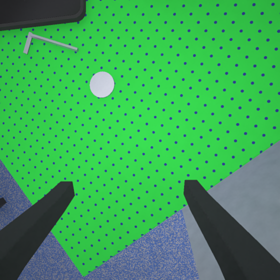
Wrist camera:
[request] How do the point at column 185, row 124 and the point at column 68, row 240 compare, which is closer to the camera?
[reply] That would be the point at column 185, row 124.
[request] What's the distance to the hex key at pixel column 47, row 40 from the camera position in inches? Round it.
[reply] Maybe 6 inches.
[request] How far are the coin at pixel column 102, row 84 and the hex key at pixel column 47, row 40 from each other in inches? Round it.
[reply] Approximately 3 inches.
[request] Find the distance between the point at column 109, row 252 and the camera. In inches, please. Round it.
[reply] That's 6 inches.
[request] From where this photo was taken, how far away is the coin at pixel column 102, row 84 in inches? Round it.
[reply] Roughly 6 inches from the viewpoint.
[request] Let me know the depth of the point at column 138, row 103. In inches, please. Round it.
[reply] About 6 inches from the camera.
